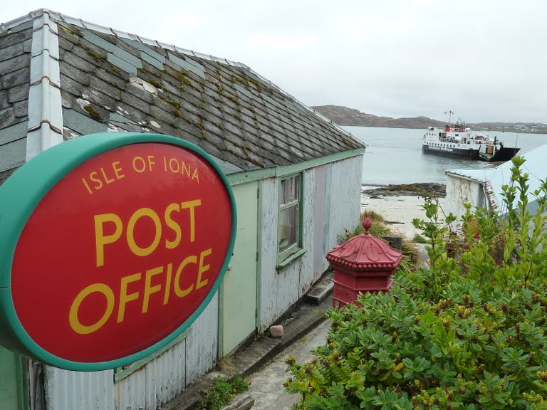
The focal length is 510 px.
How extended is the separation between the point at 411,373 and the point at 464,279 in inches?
44.8

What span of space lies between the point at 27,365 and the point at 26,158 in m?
1.46

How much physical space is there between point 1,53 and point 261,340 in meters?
4.81

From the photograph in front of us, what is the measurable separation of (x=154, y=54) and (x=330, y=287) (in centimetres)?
515

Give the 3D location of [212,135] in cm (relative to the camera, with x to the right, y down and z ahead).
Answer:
(-78, -90, 670)

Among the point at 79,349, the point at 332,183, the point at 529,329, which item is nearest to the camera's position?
the point at 79,349

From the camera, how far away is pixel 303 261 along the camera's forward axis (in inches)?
358

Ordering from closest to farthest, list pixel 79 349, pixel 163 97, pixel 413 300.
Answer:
pixel 79 349 → pixel 413 300 → pixel 163 97

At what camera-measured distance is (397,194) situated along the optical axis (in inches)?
1411

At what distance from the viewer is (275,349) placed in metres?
7.27

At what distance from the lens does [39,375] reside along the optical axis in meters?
3.72

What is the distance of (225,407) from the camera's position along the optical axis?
5588mm

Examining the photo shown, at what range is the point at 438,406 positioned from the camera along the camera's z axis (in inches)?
84.3

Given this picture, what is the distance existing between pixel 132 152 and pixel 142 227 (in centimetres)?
22

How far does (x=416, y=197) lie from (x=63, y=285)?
112ft

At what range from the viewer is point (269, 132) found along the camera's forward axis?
335 inches

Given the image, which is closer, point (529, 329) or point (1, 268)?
point (1, 268)

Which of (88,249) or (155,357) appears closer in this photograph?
(88,249)

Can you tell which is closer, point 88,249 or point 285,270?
point 88,249

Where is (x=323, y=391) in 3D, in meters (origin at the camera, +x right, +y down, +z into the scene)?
(0.25, 0.95, 2.61)

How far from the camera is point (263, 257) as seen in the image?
7.37 m

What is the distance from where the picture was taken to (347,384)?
2.34 metres

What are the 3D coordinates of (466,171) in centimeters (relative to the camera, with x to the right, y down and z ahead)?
(668, -117, 1750)
